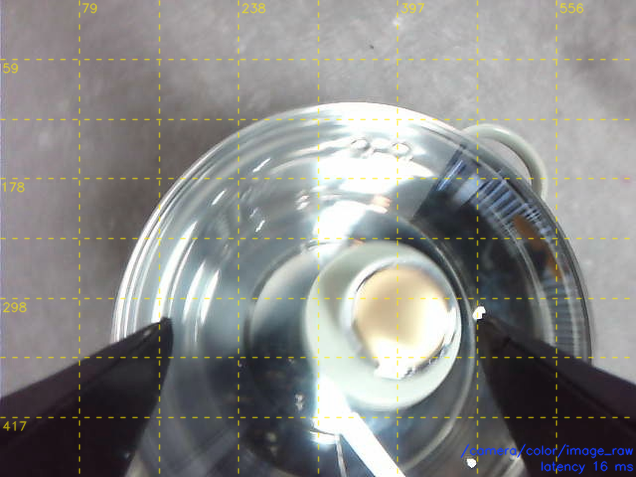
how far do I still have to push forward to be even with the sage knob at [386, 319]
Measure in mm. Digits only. 40
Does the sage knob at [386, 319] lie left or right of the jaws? right
